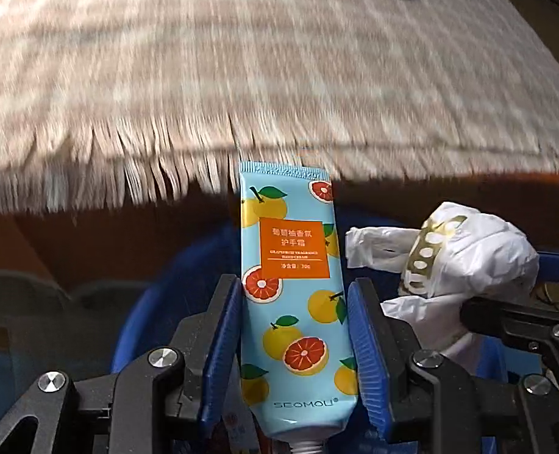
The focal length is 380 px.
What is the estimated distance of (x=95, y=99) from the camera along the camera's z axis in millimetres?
180

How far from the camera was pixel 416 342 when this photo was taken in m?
0.09

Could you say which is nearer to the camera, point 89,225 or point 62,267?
point 89,225

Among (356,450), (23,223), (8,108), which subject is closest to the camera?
(8,108)

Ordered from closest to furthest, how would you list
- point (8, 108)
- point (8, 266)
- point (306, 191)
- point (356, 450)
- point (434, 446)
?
point (434, 446)
point (306, 191)
point (8, 108)
point (8, 266)
point (356, 450)

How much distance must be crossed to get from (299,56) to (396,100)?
0.235 feet

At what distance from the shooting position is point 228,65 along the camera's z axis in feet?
0.69

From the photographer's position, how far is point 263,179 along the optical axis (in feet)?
0.46

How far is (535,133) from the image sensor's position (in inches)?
10.74

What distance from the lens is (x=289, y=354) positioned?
11.2 centimetres

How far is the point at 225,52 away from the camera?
8.47 inches

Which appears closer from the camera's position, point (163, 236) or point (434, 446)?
point (434, 446)

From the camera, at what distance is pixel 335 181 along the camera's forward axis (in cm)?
19.5

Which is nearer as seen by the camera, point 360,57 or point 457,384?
point 457,384

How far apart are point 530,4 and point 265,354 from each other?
2.20m

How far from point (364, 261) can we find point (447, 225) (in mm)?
41

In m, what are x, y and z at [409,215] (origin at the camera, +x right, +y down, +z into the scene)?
(0.090, -0.007, 0.251)

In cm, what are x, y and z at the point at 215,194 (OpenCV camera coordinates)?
(-3.1, -1.5, 17.7)

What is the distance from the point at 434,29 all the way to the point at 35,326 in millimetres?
550

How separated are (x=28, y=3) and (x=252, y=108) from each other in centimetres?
20.2

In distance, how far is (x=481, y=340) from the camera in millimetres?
164

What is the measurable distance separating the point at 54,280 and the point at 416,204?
28.7cm

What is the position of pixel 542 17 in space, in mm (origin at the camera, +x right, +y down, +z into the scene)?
(1374, -1060, 1368)
